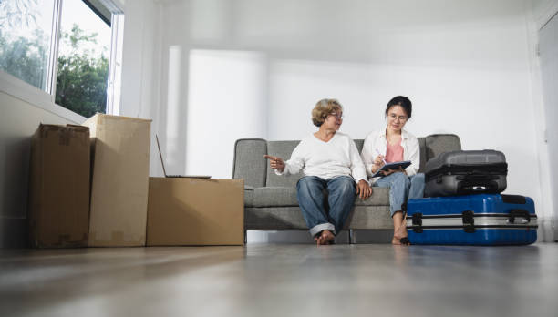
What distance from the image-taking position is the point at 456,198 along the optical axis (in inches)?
80.7

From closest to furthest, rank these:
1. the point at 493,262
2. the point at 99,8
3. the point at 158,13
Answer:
1. the point at 493,262
2. the point at 99,8
3. the point at 158,13

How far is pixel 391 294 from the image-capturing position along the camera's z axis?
39 centimetres

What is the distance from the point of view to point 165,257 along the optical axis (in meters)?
1.12

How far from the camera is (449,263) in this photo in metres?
0.80

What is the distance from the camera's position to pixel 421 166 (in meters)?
3.14

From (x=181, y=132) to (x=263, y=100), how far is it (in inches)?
33.4

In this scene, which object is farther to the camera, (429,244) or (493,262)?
(429,244)

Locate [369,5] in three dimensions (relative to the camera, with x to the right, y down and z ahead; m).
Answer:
(0.89, -1.51, 4.01)

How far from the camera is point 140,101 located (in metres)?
3.78

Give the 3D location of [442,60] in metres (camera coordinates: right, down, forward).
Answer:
(1.55, -0.93, 3.88)

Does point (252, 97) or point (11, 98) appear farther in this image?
point (252, 97)

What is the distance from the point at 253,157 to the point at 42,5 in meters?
1.74

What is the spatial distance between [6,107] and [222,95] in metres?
2.14

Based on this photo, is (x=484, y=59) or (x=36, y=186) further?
(x=484, y=59)

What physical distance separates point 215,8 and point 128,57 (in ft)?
3.48

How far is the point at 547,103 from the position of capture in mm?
3629

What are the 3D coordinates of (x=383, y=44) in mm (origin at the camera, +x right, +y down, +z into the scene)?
(1007, -1104, 3941)

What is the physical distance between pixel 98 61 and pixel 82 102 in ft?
1.62

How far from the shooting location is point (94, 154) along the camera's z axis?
2043 millimetres

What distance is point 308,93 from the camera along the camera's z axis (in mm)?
3900

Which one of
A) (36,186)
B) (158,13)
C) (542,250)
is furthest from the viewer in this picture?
(158,13)

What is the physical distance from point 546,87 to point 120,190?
11.9 feet
